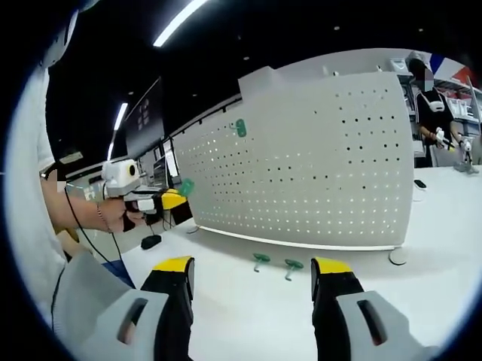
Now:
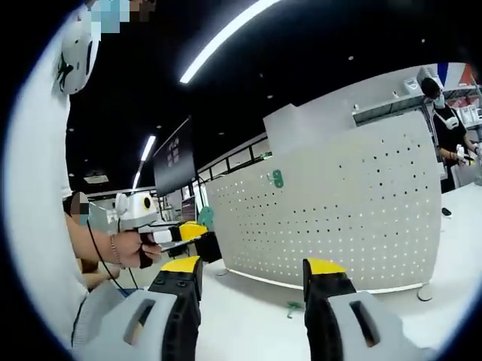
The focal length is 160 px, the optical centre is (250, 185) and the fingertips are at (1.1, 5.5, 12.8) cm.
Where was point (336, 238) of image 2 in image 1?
[302, 189]
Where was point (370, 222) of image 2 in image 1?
[339, 175]
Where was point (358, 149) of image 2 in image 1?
[328, 100]
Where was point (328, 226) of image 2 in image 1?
[296, 178]
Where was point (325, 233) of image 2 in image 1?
[293, 185]
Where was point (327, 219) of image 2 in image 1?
[295, 171]
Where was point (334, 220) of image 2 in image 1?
[301, 172]
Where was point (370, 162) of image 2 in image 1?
[341, 115]
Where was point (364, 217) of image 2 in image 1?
[333, 170]
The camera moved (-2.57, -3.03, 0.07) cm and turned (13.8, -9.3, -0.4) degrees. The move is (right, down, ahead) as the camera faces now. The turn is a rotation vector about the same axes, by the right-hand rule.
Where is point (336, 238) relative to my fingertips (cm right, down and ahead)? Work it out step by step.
Match in image 1: (302, 189)
Lens distortion: too large to triangulate
Depth ≈ 29.8 cm
Right of the camera ≈ 18.7 cm
Down from the camera ≈ 11.7 cm
Offset = (right, down, depth) - fingertips = (18.7, 11.7, 29.8) - (1.1, 5.5, 12.8) = (17.6, 6.2, 17.0) cm
Would closing now pinch that exact spot? no
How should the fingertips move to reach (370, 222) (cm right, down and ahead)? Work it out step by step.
Match in image 1: (339, 175)
Lens distortion: too large to triangulate
Depth ≈ 24.4 cm
Right of the camera ≈ 23.9 cm
Down from the camera ≈ 7.4 cm
Offset = (right, down, depth) - fingertips = (23.9, 7.4, 24.4) - (1.1, 5.5, 12.8) = (22.8, 1.9, 11.6) cm
Would closing now pinch that exact spot? no
